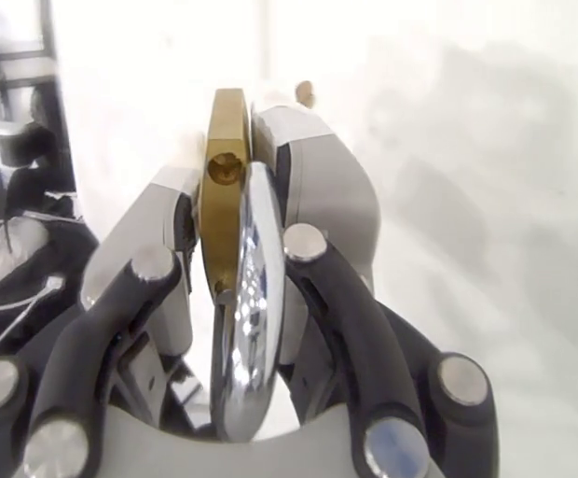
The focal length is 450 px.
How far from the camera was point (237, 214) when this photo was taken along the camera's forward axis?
0.100 meters

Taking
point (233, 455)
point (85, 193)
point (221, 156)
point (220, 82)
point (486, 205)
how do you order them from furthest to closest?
point (85, 193) > point (220, 82) > point (486, 205) > point (221, 156) > point (233, 455)

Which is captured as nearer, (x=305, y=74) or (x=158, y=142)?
(x=305, y=74)

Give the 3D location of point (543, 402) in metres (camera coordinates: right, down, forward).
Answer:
(0.069, 0.044, 0.139)

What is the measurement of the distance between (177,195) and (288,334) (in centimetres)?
3.8

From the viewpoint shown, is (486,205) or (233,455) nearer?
(233,455)

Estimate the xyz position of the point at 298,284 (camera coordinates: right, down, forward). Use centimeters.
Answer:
(0.1, 0.8, 8.8)

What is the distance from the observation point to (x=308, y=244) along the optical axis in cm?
9.1

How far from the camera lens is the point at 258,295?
0.089 meters

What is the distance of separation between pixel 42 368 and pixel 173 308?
0.077 feet

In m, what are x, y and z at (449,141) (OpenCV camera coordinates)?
(0.046, -0.028, 0.131)

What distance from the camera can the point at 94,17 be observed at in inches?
12.85

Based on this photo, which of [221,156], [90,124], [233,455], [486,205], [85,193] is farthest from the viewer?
[85,193]

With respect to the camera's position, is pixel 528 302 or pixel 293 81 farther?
pixel 293 81

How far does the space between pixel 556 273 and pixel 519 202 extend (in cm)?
1.9

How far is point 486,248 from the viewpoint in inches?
5.32

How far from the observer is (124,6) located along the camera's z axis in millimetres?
272

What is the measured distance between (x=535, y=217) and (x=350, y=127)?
0.065m

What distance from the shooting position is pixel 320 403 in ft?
0.284

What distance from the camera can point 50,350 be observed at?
0.078m

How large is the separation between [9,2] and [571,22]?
15.126ft

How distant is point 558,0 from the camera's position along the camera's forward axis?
0.097m

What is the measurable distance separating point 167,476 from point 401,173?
0.113 m
